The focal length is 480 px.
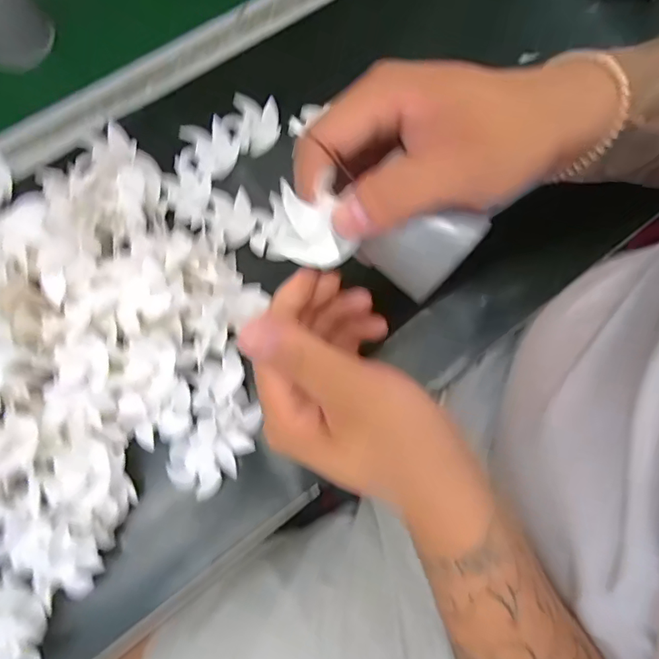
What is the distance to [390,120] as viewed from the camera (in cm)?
20.5

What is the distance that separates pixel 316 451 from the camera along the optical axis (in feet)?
0.693

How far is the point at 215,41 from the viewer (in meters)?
0.386

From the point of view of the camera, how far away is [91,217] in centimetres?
30.9

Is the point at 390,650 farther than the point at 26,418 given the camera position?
Yes

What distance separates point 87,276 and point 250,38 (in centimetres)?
24.0

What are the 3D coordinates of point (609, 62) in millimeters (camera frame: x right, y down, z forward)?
(127, -122, 227)

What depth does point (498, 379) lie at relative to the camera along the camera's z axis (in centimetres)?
37.5

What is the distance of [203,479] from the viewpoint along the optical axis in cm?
29.3

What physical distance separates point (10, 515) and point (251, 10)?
1.338ft

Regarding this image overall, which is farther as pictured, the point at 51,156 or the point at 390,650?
the point at 390,650

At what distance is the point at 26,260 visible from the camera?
0.269 metres

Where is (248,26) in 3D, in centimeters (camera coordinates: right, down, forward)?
(-6.6, -24.7, 39.5)

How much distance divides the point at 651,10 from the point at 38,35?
52.1 cm

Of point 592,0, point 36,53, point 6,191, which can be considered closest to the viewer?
point 6,191

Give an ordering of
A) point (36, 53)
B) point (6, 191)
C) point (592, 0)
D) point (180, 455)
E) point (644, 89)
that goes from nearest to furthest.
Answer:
point (644, 89) < point (180, 455) < point (6, 191) < point (36, 53) < point (592, 0)

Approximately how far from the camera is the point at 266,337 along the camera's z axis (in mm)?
199

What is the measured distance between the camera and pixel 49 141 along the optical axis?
0.346 meters

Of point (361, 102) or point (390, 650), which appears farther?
point (390, 650)

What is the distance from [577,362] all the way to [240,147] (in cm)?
26.6

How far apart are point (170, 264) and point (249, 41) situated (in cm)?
21.8

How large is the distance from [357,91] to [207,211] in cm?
16.9

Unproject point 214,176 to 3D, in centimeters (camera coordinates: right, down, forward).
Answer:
(-8.2, -10.9, 34.1)
